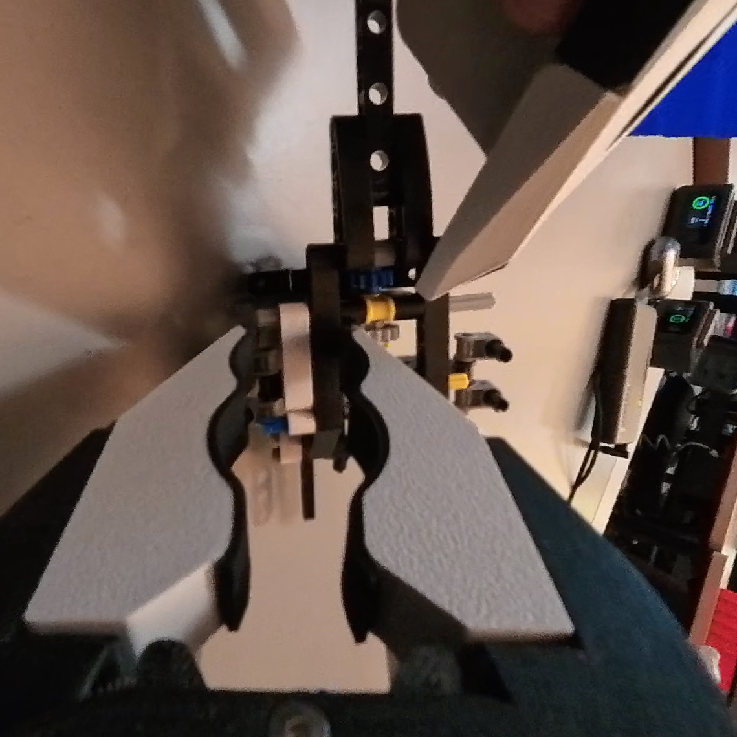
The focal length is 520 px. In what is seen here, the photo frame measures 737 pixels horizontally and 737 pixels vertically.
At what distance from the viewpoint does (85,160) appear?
0.126m

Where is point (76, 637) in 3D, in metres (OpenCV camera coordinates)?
(-0.035, 0.032, 0.058)

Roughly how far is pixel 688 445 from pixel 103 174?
75.98 inches

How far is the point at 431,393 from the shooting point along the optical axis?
107 mm

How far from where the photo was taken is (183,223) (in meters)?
0.151

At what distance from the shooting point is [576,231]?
0.405 meters

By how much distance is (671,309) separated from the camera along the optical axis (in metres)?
0.617

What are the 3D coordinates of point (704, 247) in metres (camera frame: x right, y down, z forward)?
(0.324, -0.119, 0.568)

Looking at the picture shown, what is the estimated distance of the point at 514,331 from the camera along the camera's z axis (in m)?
0.352

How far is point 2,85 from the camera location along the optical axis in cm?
10.9

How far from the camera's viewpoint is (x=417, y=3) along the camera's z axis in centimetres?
12.0

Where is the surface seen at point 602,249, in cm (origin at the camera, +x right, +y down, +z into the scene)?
(18.4, -9.6, 45.5)

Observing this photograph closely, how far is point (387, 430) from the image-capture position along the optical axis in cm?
9.6
